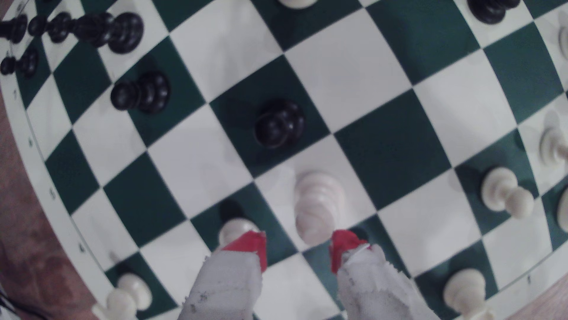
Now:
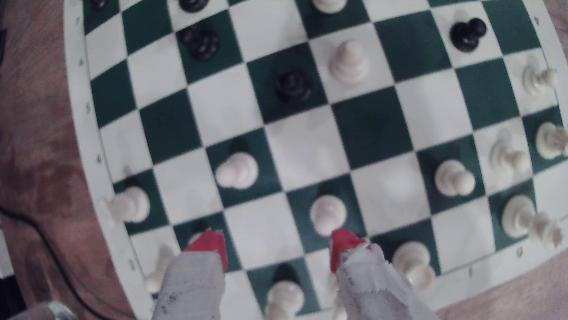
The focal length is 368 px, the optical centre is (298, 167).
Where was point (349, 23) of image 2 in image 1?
[333, 16]
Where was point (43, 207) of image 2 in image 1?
[49, 299]
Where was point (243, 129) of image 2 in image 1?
[229, 189]
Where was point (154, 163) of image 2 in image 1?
[139, 245]
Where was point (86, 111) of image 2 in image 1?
[51, 197]
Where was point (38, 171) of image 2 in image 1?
[31, 264]
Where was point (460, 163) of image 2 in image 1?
[508, 169]
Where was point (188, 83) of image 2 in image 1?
[146, 144]
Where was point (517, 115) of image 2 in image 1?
[561, 91]
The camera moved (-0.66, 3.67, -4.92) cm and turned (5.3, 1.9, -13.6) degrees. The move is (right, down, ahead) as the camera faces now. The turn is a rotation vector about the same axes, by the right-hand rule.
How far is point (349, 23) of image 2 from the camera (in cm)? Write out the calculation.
Match in image 1: (333, 16)
Lens distortion: too large to triangulate
Depth by eye ≈ 18.8 cm
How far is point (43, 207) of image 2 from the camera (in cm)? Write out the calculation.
Match in image 1: (49, 299)
Lens distortion: too large to triangulate
Depth by eye ≈ 22.9 cm
